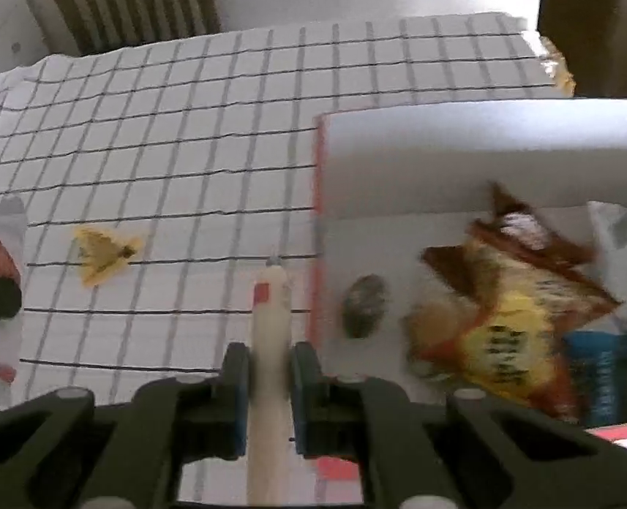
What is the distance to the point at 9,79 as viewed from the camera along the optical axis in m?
0.627

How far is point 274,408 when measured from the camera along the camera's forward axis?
0.125 m

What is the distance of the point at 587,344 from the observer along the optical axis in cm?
31.3

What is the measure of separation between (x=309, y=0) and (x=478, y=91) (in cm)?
85.8

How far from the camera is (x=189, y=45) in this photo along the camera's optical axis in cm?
60.7

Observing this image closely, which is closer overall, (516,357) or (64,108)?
(516,357)

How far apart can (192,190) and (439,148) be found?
0.220 meters

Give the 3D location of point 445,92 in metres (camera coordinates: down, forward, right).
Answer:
(-0.154, 0.498, 0.128)

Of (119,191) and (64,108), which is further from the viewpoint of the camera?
(64,108)

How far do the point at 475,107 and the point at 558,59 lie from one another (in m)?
1.055

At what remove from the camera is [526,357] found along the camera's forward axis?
0.846 ft

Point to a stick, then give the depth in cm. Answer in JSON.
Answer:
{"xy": [269, 352], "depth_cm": 13.5}

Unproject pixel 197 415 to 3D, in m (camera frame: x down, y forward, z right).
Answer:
(0.029, 0.094, -0.020)

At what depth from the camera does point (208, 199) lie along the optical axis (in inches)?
18.07

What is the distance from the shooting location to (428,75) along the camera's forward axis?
517 millimetres

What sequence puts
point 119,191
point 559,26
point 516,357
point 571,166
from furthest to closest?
1. point 559,26
2. point 119,191
3. point 571,166
4. point 516,357

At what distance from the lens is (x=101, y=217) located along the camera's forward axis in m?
0.464

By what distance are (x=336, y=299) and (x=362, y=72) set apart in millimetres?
266
